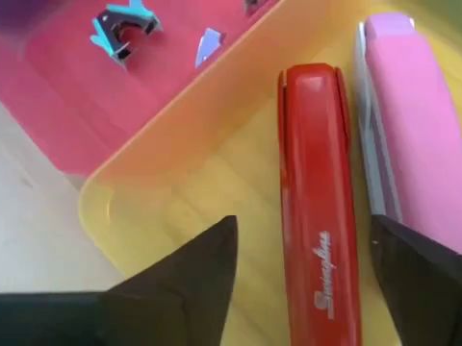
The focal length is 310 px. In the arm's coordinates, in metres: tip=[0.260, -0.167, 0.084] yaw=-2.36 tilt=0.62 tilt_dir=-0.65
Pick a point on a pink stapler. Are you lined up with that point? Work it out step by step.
Pink stapler: at (423, 192)
Spot straight below the gripper: (307, 234)
Gap right in the picture: about 0.050 m
Gap up in the picture: about 0.016 m
Picture right, in the arm's axes = (cos(yaw), sin(yaw)) = (cos(-2.36), sin(-2.36)) = (-0.710, -0.704)
Picture up, in the arm's axes = (-sin(yaw), cos(yaw)) = (0.704, -0.710)
Move = gap right * picture right + gap up * picture up = 0.050 * (-0.710, -0.704) + 0.016 * (0.704, -0.710) = (-0.024, -0.047) m
New position = tip + move = (0.260, -0.167) + (-0.024, -0.047) = (0.236, -0.214) m
Length of the move = sqrt((-0.024)^2 + (-0.047)^2) = 0.053 m
Lined up (within 0.02 m)? 0.053 >= 0.02, so no
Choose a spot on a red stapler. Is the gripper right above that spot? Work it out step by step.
Red stapler: at (314, 115)
Spot straight below the gripper: (307, 234)
Gap right in the picture: about 0.005 m
Gap up in the picture: about 0.063 m
Picture right, in the arm's axes = (cos(yaw), sin(yaw)) = (cos(-2.36), sin(-2.36)) = (-0.710, -0.704)
Picture up, in the arm's axes = (-sin(yaw), cos(yaw)) = (0.704, -0.710)
Move = gap right * picture right + gap up * picture up = 0.005 * (-0.710, -0.704) + 0.063 * (0.704, -0.710) = (0.041, -0.048) m
New position = tip + move = (0.260, -0.167) + (0.041, -0.048) = (0.301, -0.215) m
Length of the move = sqrt(0.041^2 + (-0.048)^2) = 0.063 m
Lined up (within 0.02 m)? 0.063 >= 0.02, so no
